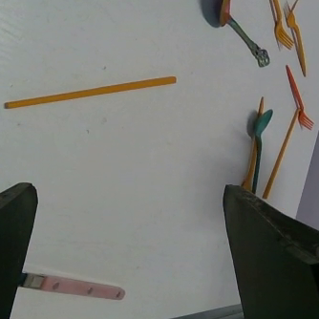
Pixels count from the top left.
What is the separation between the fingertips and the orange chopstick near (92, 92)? 17.9 cm
